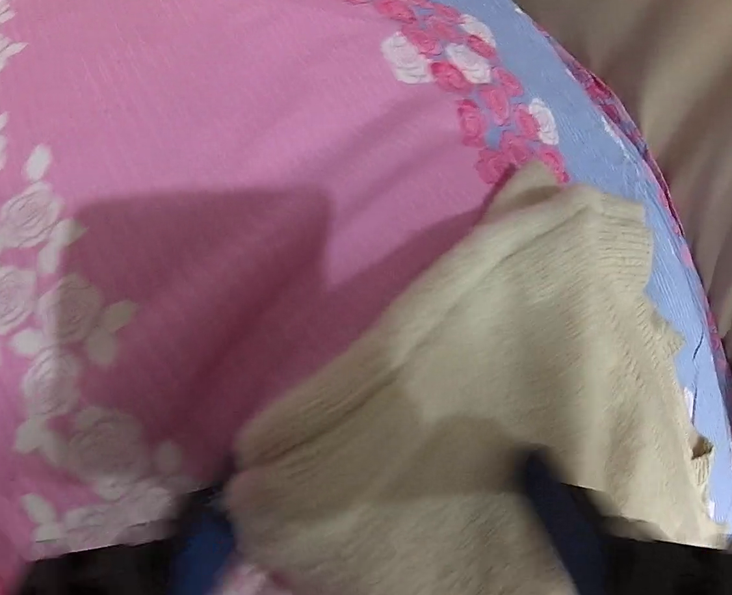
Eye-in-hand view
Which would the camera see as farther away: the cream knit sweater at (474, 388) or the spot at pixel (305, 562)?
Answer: the cream knit sweater at (474, 388)
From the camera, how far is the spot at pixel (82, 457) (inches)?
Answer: 3.4 inches
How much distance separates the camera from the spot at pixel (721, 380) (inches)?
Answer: 16.2 inches
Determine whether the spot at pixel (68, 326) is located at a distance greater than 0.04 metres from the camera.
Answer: yes
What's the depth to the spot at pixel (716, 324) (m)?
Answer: 0.418 metres
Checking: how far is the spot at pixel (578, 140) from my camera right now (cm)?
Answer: 26.2 centimetres
